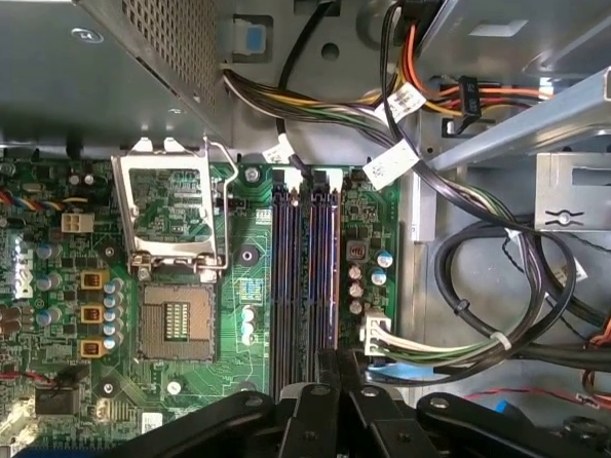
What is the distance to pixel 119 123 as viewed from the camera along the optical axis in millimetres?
172

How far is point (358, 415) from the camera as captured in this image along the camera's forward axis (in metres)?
0.102

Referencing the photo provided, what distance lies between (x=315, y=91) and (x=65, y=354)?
0.201m

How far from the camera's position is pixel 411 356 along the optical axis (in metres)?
0.179

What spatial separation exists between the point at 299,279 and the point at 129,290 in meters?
0.093

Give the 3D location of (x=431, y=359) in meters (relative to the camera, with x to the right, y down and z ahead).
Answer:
(0.055, 0.057, 0.174)

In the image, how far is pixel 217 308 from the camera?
0.720ft

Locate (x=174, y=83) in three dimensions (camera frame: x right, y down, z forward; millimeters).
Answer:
(-42, -47, 130)

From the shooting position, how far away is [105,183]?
0.218m

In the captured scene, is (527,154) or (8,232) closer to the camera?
(527,154)

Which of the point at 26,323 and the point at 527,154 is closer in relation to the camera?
the point at 527,154

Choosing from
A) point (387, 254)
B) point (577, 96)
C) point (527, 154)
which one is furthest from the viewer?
point (387, 254)

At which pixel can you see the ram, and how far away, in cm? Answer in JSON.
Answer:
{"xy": [319, 274], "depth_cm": 21.3}

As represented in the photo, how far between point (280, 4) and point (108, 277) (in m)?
0.178

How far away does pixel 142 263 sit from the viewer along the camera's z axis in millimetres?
216

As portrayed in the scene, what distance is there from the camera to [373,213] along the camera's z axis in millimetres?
218

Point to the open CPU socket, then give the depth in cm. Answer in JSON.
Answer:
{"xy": [179, 314], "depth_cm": 21.9}

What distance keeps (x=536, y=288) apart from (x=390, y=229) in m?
0.075

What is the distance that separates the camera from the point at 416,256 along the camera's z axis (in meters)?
0.228
